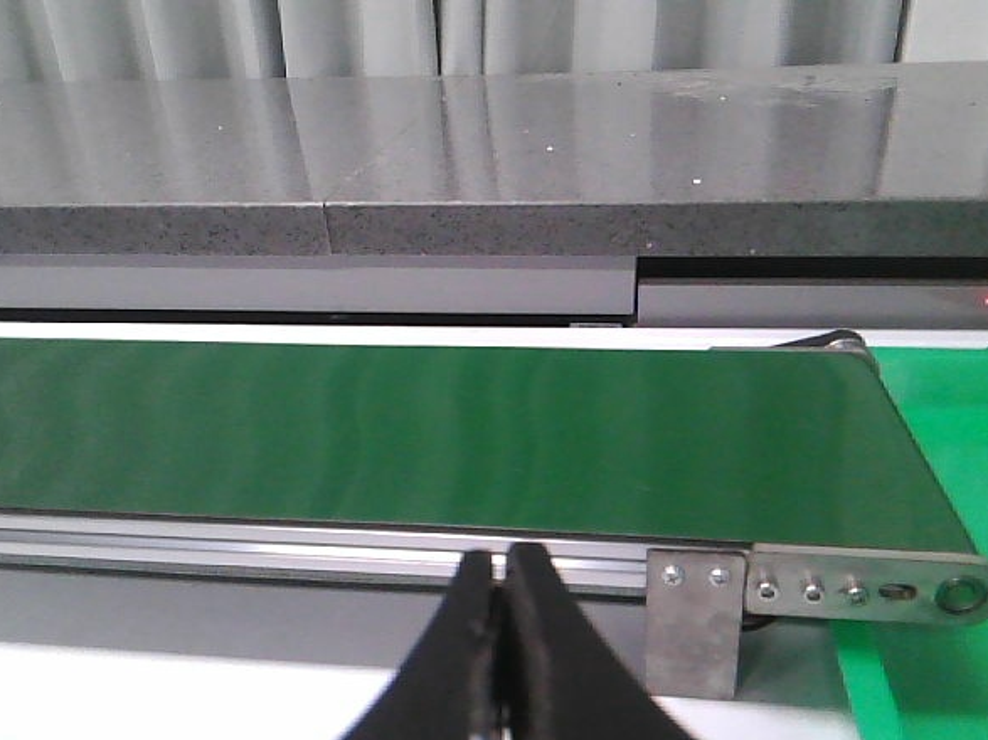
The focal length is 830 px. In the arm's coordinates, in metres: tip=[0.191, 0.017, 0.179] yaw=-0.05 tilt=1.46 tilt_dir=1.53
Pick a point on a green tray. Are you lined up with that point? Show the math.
Green tray: at (945, 698)
Going straight down, the gripper lands: below the image
Offset right in the image ≈ 0.152 m
Offset up in the image ≈ 0.136 m
Image right, in the arm's axes = (cos(yaw), sin(yaw)) = (cos(-0.05), sin(-0.05)) = (0.999, -0.050)
Image up, in the arm's axes = (-sin(yaw), cos(yaw)) = (0.050, 0.999)
Move = offset right * image right + offset up * image up = 0.152 * (0.999, -0.050) + 0.136 * (0.050, 0.999) = (0.159, 0.128) m
New position = tip + move = (0.191, 0.017) + (0.159, 0.128) = (0.350, 0.145) m
Length of the move = sqrt(0.159^2 + 0.128^2) = 0.204 m
Lined up (within 0.02 m)? 0.204 >= 0.02, so no
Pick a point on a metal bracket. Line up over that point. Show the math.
Metal bracket: at (694, 584)
Going straight down, the gripper lands: below the image
Offset right in the image ≈ 0.059 m
Offset up in the image ≈ 0.141 m
Image right, in the arm's axes = (cos(yaw), sin(yaw)) = (cos(-0.05), sin(-0.05)) = (0.999, -0.050)
Image up, in the arm's axes = (-sin(yaw), cos(yaw)) = (0.050, 0.999)
Move = offset right * image right + offset up * image up = 0.059 * (0.999, -0.050) + 0.141 * (0.050, 0.999) = (0.066, 0.138) m
New position = tip + move = (0.191, 0.017) + (0.066, 0.138) = (0.257, 0.155) m
Length of the move = sqrt(0.066^2 + 0.138^2) = 0.153 m
Lined up to begin with (within 0.02 m)? 0.153 >= 0.02, so no
